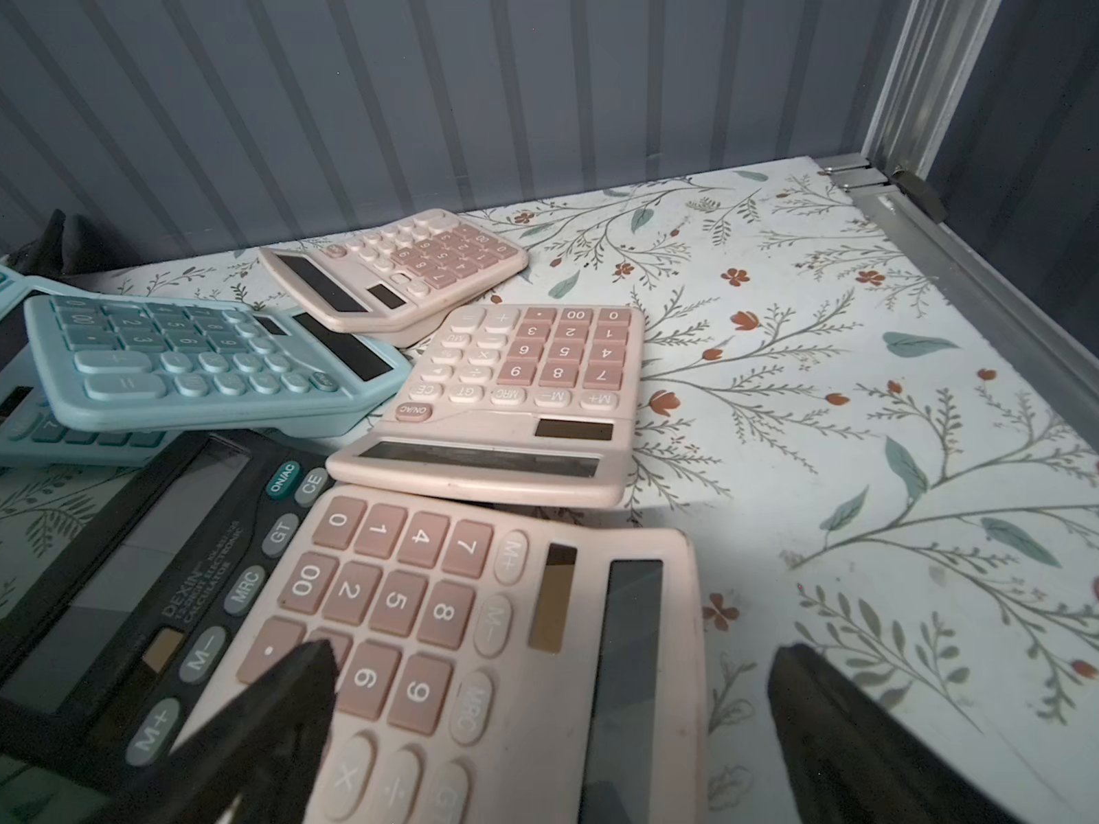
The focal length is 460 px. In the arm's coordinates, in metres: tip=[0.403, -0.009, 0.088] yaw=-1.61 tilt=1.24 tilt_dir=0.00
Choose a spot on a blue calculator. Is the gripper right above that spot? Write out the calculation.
Blue calculator: at (139, 362)
Where the gripper would land: (579, 725)
Error right in the picture ~ -0.181 m
Error up in the picture ~ 0.118 m
Picture right, in the arm's axes = (cos(yaw), sin(yaw)) = (cos(-1.61), sin(-1.61)) = (-0.039, -0.999)
Picture up, in the arm's axes = (-sin(yaw), cos(yaw)) = (0.999, -0.039)
Move = error right * picture right + error up * picture up = -0.181 * (-0.039, -0.999) + 0.118 * (0.999, -0.039) = (0.125, 0.176) m
Goal = tip + move = (0.403, -0.009) + (0.125, 0.176) = (0.528, 0.167) m
Length of the move = sqrt(0.125**2 + 0.176**2) = 0.216 m
Lined up (within 0.02 m)? 0.216 >= 0.02, so no
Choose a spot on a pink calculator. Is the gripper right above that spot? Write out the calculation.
Pink calculator: at (510, 630)
Where the gripper would land: (579, 725)
Error right in the picture ~ -0.021 m
Error up in the picture ~ 0.024 m
Picture right, in the arm's axes = (cos(yaw), sin(yaw)) = (cos(-1.61), sin(-1.61)) = (-0.039, -0.999)
Picture up, in the arm's axes = (-sin(yaw), cos(yaw)) = (0.999, -0.039)
Move = error right * picture right + error up * picture up = -0.021 * (-0.039, -0.999) + 0.024 * (0.999, -0.039) = (0.025, 0.020) m
Goal = tip + move = (0.403, -0.009) + (0.025, 0.020) = (0.428, 0.011) m
Length of the move = sqrt(0.025**2 + 0.020**2) = 0.032 m
Lined up (within 0.02 m)? 0.032 >= 0.02, so no
